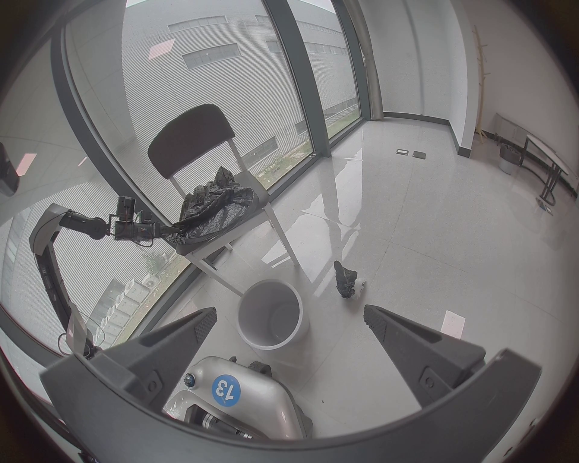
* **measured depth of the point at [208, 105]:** 505 mm.
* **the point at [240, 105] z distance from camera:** 831 mm.
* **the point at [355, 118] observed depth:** 1923 mm.
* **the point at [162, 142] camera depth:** 501 mm.
